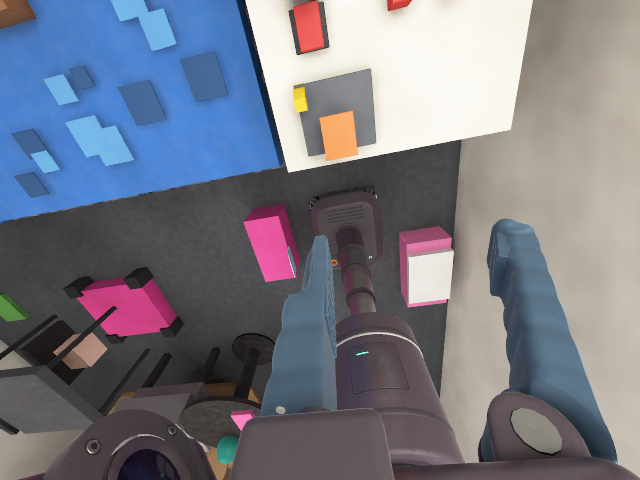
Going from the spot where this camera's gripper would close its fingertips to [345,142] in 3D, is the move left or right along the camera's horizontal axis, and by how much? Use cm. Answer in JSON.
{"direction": "right", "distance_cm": 5.4}

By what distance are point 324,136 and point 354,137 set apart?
7.3cm

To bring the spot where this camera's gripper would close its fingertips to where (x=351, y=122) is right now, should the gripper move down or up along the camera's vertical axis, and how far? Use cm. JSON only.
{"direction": "up", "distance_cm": 28.8}

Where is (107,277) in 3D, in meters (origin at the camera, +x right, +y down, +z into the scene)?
(-1.731, 0.306, 1.901)

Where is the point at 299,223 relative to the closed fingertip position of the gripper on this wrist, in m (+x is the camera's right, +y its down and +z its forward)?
(-0.153, -0.127, 1.440)

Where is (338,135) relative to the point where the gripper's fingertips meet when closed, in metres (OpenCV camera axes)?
(0.036, -0.264, 0.362)

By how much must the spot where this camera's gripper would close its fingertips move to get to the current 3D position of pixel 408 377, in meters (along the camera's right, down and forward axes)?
(0.195, 0.307, 0.335)

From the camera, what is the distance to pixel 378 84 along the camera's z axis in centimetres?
58.6

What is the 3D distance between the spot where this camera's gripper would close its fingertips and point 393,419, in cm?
44.8

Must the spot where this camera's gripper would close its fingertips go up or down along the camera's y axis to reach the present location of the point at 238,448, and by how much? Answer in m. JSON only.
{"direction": "down", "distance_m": 0.033}

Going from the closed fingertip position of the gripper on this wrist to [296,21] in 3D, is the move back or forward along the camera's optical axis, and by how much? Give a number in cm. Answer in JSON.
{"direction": "forward", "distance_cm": 31.2}

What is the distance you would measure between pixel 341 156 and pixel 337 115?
92 millimetres

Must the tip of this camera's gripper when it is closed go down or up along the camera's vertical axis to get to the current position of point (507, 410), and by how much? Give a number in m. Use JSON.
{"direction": "down", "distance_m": 0.042}

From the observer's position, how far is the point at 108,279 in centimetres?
191.0

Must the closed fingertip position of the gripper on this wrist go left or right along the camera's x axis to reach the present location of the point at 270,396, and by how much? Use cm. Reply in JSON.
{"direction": "left", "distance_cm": 2.7}

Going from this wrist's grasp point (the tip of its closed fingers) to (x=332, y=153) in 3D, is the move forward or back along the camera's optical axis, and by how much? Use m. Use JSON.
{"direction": "forward", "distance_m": 0.381}

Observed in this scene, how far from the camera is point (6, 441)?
222.1 cm

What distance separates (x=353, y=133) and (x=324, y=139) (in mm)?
71

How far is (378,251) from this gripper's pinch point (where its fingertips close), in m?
1.381

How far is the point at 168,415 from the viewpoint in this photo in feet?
5.572
